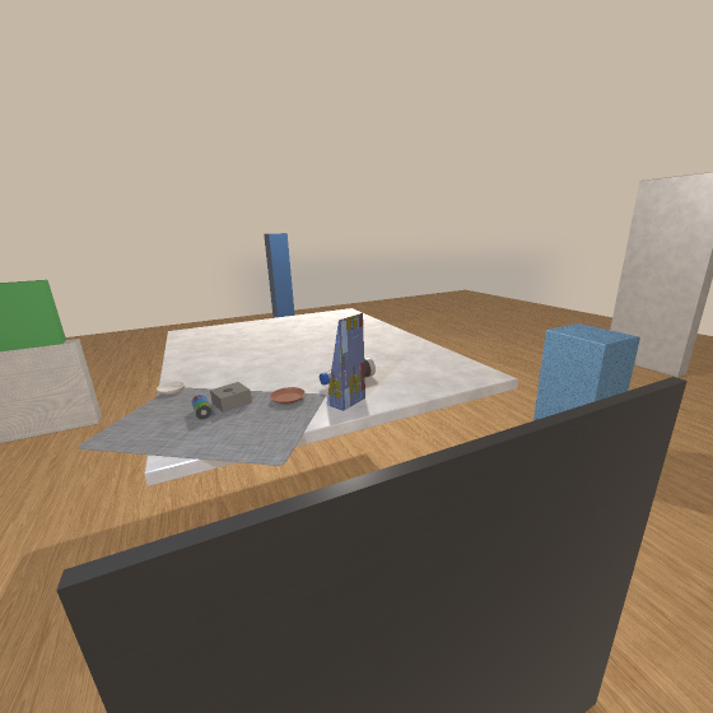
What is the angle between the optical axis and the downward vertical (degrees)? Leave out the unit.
71
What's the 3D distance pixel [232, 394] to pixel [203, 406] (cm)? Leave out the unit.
6.8
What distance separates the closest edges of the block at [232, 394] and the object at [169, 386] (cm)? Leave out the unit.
12.3
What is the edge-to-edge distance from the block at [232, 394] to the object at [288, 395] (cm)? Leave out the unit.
4.2
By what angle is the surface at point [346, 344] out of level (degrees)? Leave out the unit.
90
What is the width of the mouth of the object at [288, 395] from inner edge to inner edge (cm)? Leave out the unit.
7.8
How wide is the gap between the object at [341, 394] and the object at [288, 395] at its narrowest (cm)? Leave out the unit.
5.9
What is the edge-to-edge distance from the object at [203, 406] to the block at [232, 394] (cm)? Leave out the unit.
1.2
